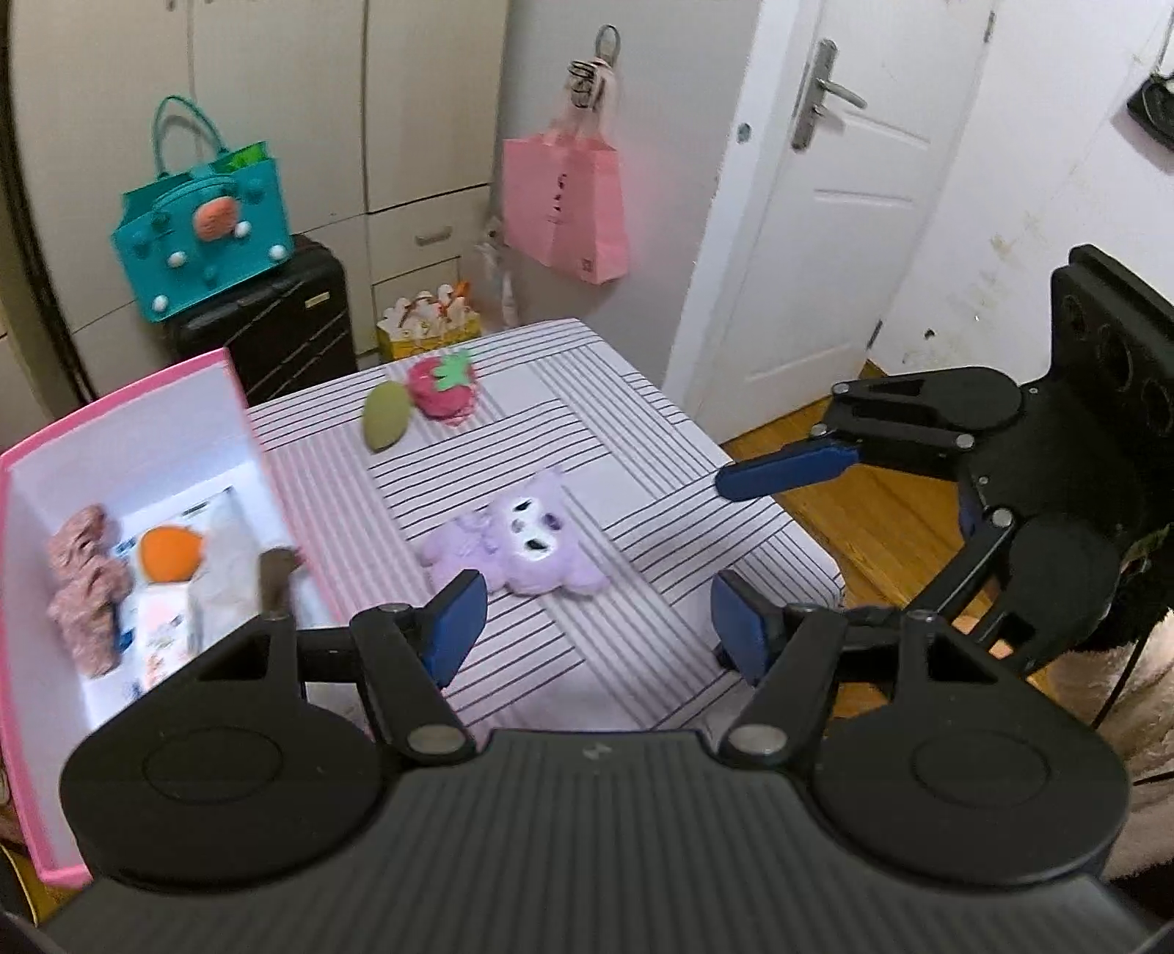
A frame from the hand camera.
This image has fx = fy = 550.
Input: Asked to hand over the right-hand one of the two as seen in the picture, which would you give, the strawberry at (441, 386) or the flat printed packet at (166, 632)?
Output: The strawberry
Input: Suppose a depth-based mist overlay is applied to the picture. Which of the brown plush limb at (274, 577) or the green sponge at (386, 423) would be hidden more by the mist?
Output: The green sponge
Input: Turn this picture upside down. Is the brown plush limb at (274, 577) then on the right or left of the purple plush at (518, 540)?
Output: Right
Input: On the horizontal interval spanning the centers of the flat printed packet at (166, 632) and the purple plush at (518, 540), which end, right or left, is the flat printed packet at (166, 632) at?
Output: Left
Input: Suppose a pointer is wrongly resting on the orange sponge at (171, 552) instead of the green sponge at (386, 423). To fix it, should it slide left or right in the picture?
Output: Right
